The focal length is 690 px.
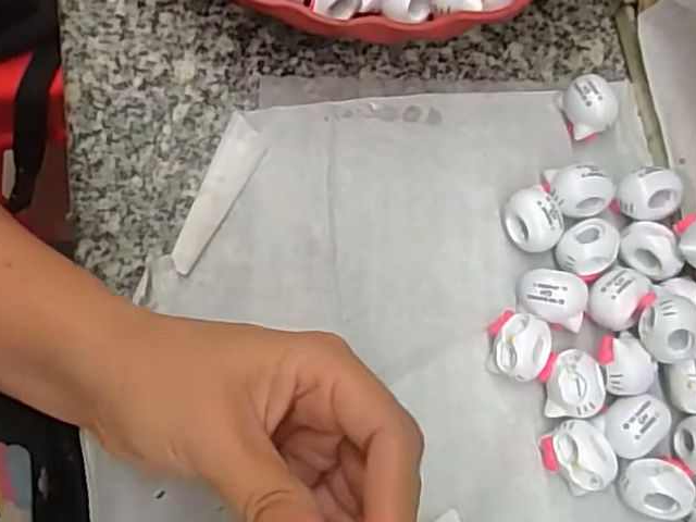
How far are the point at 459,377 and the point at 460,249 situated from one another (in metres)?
0.052

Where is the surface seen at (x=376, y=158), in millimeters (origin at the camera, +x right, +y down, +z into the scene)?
(12, -43, 288)

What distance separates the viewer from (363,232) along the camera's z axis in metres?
0.279

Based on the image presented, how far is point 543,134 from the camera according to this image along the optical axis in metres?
0.293

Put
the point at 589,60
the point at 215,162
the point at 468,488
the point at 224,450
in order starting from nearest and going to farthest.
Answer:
the point at 224,450 < the point at 468,488 < the point at 215,162 < the point at 589,60

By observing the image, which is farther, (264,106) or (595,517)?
(264,106)

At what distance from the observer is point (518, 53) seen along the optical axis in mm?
308

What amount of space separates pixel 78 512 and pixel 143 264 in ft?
0.370

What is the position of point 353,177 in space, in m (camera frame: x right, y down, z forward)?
(0.002, -0.035, 0.285)

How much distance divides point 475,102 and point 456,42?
0.110 feet

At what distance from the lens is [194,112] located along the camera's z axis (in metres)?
0.297

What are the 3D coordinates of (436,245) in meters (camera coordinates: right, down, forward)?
(0.036, -0.006, 0.280)

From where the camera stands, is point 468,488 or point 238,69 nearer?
point 468,488

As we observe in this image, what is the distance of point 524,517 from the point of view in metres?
0.253

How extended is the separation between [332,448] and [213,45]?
0.191 metres

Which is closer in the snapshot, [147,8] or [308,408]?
[308,408]

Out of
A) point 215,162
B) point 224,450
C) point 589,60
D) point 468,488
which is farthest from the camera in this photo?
point 589,60

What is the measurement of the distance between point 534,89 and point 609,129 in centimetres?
3.7

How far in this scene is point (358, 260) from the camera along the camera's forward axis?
0.905ft

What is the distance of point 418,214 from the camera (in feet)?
0.930

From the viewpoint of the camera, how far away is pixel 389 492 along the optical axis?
0.166m

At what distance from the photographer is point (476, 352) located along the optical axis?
10.56 inches

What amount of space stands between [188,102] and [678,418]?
23.6 cm
